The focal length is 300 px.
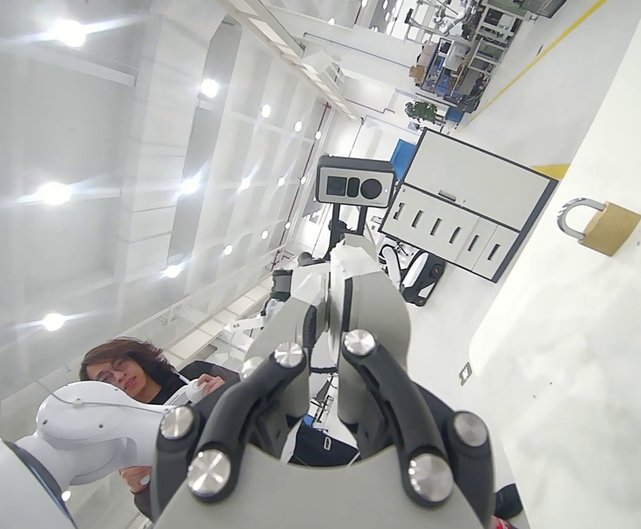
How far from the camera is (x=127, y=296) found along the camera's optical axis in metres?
4.432

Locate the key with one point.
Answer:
[334, 315]

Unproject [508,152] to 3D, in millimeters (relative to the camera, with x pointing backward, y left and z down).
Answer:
(-3172, -2015, -1197)

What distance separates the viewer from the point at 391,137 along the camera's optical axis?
251.79 inches

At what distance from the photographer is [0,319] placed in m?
2.928

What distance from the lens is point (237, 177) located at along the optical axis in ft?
17.695

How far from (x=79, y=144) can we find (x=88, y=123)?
9.63 inches

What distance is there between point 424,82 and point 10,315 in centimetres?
707.9

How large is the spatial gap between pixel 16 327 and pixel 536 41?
7513 mm

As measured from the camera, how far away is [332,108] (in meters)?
6.621

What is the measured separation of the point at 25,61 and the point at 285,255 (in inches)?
236.03

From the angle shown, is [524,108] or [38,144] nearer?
[38,144]

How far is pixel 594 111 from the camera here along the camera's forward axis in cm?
178.9

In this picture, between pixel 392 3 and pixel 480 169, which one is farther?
pixel 392 3

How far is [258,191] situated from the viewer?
20.816 feet

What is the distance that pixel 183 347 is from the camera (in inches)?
229.34

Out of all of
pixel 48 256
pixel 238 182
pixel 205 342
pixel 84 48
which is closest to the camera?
pixel 84 48

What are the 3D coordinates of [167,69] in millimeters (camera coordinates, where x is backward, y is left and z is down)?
(-3450, 1838, -2369)
